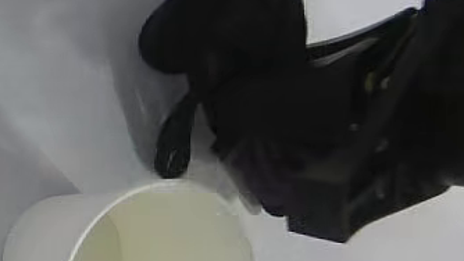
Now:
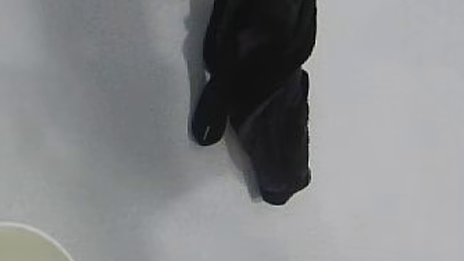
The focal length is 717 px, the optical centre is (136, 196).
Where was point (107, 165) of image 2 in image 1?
hidden
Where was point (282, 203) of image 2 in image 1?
hidden
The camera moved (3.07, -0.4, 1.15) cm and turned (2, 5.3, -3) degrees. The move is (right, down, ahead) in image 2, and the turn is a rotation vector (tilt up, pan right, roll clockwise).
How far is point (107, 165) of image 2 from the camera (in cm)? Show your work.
In image 1: hidden, so can't triangulate
Estimated depth ≈ 31.2 cm
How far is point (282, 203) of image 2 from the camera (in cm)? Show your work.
In image 1: hidden, so can't triangulate
Estimated depth ≈ 36.3 cm
